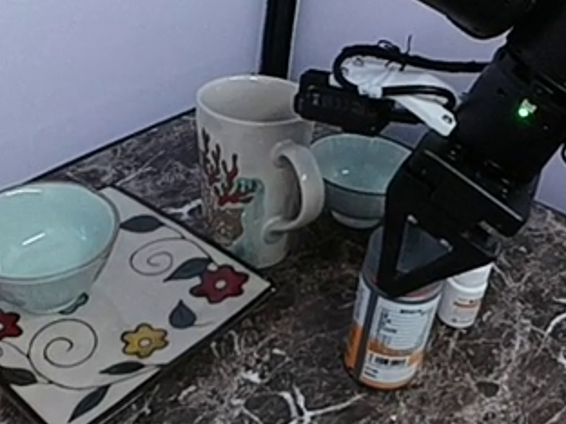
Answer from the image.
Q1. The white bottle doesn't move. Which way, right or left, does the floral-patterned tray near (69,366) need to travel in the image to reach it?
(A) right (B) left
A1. (A) right

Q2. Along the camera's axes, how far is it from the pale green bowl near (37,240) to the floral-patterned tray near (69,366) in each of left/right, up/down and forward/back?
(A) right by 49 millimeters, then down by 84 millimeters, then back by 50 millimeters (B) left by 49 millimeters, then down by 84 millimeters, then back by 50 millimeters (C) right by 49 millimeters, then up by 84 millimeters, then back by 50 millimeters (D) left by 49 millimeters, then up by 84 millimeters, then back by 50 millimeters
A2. (A) right by 49 millimeters, then down by 84 millimeters, then back by 50 millimeters

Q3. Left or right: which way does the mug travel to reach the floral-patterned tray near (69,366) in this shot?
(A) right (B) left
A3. (B) left

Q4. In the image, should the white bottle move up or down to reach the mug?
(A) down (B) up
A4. (B) up

